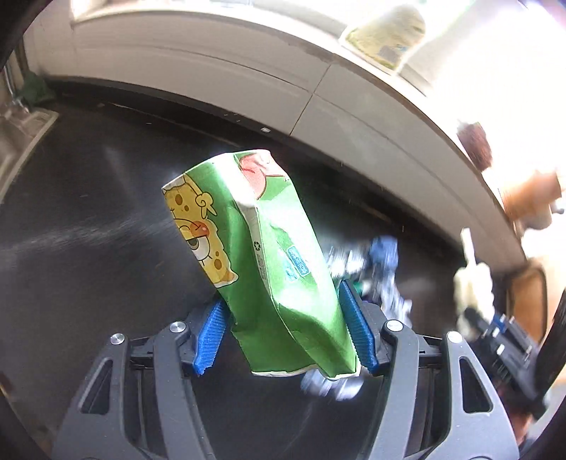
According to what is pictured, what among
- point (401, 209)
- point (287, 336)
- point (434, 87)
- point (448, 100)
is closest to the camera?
point (287, 336)

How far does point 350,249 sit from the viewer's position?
28.8 centimetres

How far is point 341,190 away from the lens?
0.991 feet

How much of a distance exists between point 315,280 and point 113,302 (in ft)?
0.693

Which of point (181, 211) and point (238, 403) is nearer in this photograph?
point (181, 211)

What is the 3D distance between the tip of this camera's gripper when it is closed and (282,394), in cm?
16.0

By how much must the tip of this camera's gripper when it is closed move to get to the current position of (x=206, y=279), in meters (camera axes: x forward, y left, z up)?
(0.083, 0.080, -0.017)

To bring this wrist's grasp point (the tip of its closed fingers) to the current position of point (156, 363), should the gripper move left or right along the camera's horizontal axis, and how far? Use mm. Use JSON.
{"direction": "left", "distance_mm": 41}

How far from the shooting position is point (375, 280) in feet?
0.790

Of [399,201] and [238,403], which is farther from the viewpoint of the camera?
[399,201]

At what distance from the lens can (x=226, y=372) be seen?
0.603ft

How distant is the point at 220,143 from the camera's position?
0.278 m

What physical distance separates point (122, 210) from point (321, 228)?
252 mm

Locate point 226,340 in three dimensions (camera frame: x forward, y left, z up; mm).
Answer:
(197, 58, -113)

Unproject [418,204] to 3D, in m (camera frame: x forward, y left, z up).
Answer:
(0.294, -0.212, 0.039)

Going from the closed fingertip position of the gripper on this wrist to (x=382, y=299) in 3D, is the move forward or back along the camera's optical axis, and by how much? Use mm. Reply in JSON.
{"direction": "forward", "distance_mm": 102}

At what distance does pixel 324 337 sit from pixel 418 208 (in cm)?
30.4

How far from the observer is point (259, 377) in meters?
0.192

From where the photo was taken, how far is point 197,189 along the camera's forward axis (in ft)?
0.243

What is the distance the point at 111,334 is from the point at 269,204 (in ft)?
0.718

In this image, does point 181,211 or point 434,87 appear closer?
point 181,211

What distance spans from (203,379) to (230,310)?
15.3 cm

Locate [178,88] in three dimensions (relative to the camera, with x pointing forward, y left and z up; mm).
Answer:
(219, 139, 187)

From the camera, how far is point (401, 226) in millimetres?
329

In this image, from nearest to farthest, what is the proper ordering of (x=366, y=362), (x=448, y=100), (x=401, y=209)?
1. (x=366, y=362)
2. (x=448, y=100)
3. (x=401, y=209)

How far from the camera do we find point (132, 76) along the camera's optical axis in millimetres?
198

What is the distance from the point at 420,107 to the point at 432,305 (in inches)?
13.09
